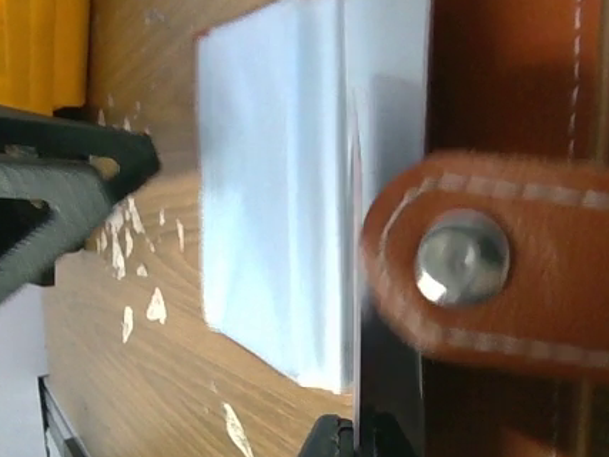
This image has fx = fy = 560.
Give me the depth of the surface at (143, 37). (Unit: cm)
About 26.8 cm.
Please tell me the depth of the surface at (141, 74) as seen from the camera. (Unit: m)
About 0.275 m.
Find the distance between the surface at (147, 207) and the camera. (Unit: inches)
About 11.3 in.
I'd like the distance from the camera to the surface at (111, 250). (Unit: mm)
About 362 mm.
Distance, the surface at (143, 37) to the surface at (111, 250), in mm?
About 146 mm.
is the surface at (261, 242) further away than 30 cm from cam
Nope.
